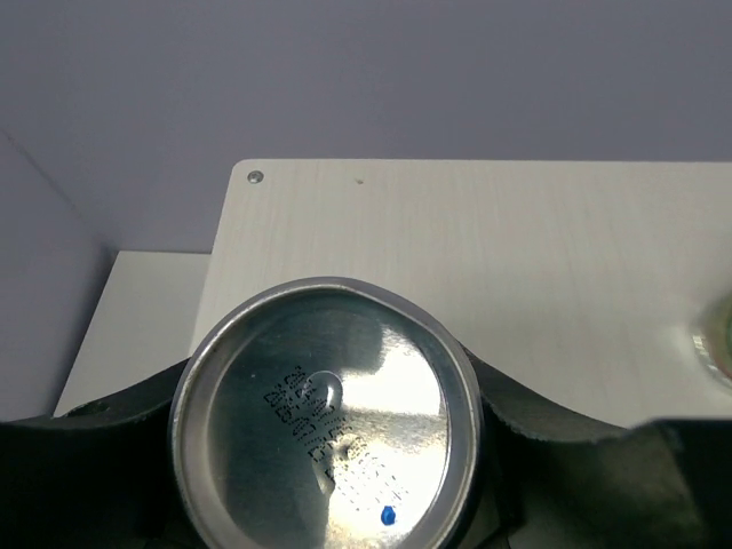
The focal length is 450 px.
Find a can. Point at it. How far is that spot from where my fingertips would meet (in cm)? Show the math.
Where the fingertips would meet: pixel (346, 330), depth ≈ 14.9 cm
Can: pixel (326, 414), depth ≈ 8.3 cm
Ahead = object depth − fingertip depth = 8.3 − 14.9 = -6.6 cm
Right of the fingertips ≈ -0.1 cm
Down from the fingertips ≈ 0.8 cm
Distance = √(ahead² + right² + down²) = √((-6.6)² + (-0.1)² + 0.8²) = 6.6 cm
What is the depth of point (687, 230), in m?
0.301
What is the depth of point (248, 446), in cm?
8.2
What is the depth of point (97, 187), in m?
0.610
